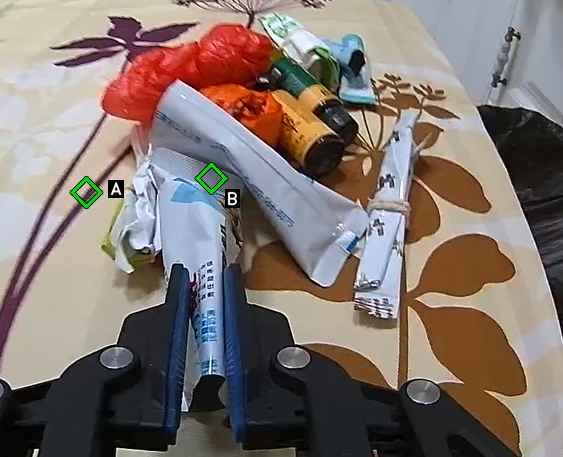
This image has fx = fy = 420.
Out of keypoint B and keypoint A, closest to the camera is keypoint B.
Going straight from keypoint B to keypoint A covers 7.3 centimeters.
